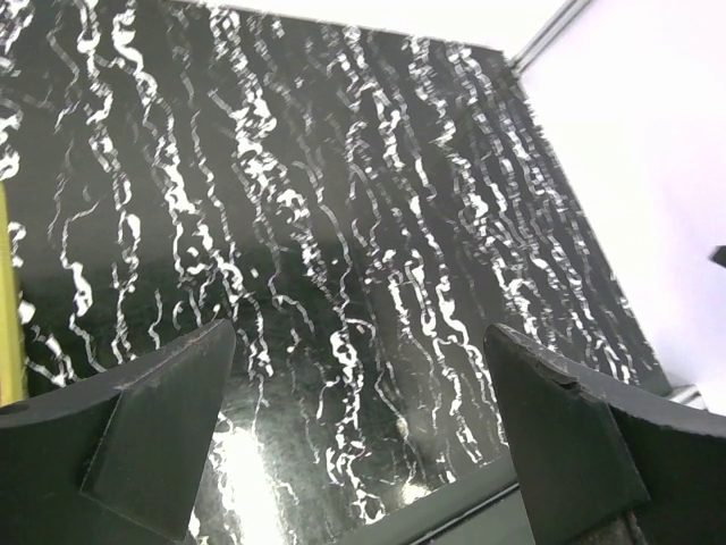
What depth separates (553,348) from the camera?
2.165 feet

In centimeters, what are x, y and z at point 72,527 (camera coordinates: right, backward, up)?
(-4.9, -7.3, -4.2)

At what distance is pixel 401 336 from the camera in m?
0.552

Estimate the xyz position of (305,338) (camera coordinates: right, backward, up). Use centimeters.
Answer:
(-6.6, -49.7, -7.0)

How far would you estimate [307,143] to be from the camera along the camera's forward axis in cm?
60.3

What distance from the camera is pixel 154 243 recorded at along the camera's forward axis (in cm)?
46.4

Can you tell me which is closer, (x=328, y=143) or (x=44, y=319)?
(x=44, y=319)

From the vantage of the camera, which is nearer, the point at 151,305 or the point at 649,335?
the point at 151,305

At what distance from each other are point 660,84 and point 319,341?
2.399 ft

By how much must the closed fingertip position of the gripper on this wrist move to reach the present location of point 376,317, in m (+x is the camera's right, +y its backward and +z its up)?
(0.016, -0.398, -0.031)

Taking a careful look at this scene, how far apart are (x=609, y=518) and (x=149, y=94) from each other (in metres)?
0.600

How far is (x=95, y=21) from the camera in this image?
532 mm

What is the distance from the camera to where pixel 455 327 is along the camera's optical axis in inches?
23.41

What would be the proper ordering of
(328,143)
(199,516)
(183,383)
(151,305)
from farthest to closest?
1. (328,143)
2. (151,305)
3. (199,516)
4. (183,383)

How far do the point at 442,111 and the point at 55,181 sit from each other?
57.9 centimetres

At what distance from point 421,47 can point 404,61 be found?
7.0 centimetres

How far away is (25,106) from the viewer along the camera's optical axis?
458mm

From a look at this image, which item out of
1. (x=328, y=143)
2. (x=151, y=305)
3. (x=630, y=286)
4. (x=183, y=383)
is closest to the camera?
(x=183, y=383)

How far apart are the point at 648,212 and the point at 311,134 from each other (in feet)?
2.042

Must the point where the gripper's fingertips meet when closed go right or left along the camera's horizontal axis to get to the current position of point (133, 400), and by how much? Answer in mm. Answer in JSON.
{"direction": "left", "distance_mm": 44}

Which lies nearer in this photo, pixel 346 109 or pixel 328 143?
pixel 328 143

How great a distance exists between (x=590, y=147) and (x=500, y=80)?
0.727ft

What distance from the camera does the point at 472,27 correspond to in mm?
839

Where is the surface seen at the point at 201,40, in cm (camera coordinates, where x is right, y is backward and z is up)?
(-22.0, -59.0, 31.8)

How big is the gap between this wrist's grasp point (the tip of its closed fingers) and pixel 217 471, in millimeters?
336

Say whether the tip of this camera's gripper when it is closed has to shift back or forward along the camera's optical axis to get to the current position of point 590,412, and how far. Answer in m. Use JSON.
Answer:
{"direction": "back", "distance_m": 0.067}

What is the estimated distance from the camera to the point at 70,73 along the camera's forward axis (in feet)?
1.619
